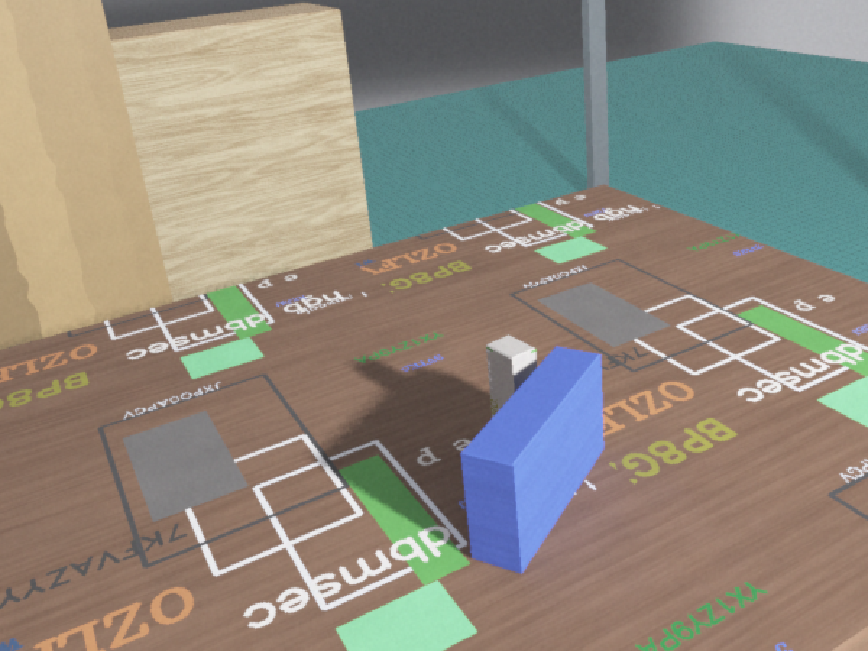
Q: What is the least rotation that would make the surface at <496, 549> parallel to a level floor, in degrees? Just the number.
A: 90
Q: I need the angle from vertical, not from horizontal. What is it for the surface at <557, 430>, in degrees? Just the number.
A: 0
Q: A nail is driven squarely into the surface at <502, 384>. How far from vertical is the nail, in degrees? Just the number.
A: 90
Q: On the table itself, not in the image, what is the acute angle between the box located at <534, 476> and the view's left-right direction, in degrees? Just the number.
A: 59
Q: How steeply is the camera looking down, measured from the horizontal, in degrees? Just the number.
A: 27
